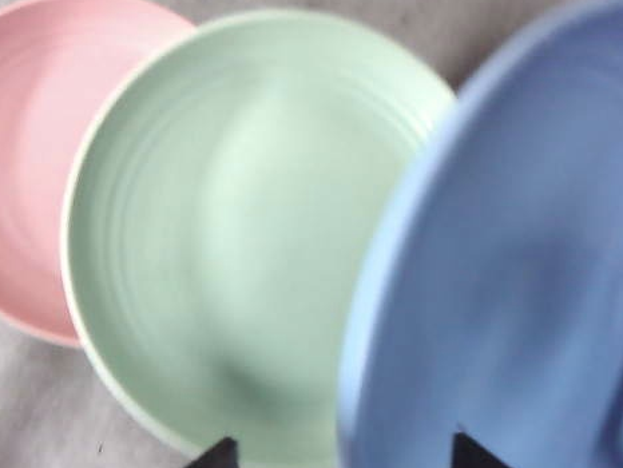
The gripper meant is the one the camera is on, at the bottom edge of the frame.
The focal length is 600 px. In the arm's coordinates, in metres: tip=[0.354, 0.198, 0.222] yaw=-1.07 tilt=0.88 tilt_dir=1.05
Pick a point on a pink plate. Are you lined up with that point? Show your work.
Pink plate: at (14, 99)
Where the gripper would land if lowered vertically: (346, 455)
Gap right in the image ≈ -0.258 m
Gap up in the image ≈ 0.224 m
Image right, in the arm's axes = (cos(yaw), sin(yaw)) = (cos(-1.07), sin(-1.07)) = (0.480, -0.877)
Image up, in the arm's axes = (-sin(yaw), cos(yaw)) = (0.877, 0.480)
Move = gap right × image right + gap up × image up = -0.258 × (0.480, -0.877) + 0.224 × (0.877, 0.480) = (0.073, 0.334) m
Goal = tip + move = (0.354, 0.198) + (0.073, 0.334) = (0.427, 0.532) m
Distance to move = √(0.073² + 0.334²) = 0.342 m
Lined up (within 0.02 m)? 0.342 ≥ 0.02, so no
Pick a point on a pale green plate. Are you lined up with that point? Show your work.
Pale green plate: at (239, 169)
Where the gripper would land if lowered vertically: (346, 455)
Gap right in the image ≈ -0.105 m
Gap up in the image ≈ 0.145 m
Image right, in the arm's axes = (cos(yaw), sin(yaw)) = (cos(-1.07), sin(-1.07)) = (0.480, -0.877)
Image up, in the arm's axes = (-sin(yaw), cos(yaw)) = (0.877, 0.480)
Move = gap right × image right + gap up × image up = -0.105 × (0.480, -0.877) + 0.145 × (0.877, 0.480) = (0.077, 0.162) m
Goal = tip + move = (0.354, 0.198) + (0.077, 0.162) = (0.431, 0.360) m
Distance to move = √(0.077² + 0.162²) = 0.179 m
Lined up (within 0.02 m)? 0.179 ≥ 0.02, so no
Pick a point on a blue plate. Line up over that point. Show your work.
Blue plate: at (566, 242)
Where the gripper would land if lowered vertically: (346, 455)
Gap right in the image ≈ 0.035 m
Gap up in the image ≈ 0.072 m
Image right, in the arm's axes = (cos(yaw), sin(yaw)) = (cos(-1.07), sin(-1.07)) = (0.480, -0.877)
Image up, in the arm's axes = (-sin(yaw), cos(yaw)) = (0.877, 0.480)
Move = gap right × image right + gap up × image up = 0.035 × (0.480, -0.877) + 0.072 × (0.877, 0.480) = (0.080, 0.004) m
Goal = tip + move = (0.354, 0.198) + (0.080, 0.004) = (0.434, 0.202) m
Distance to move = √(0.080² + 0.004²) = 0.080 m
Lined up already (within 0.02 m)? 0.080 ≥ 0.02, so no
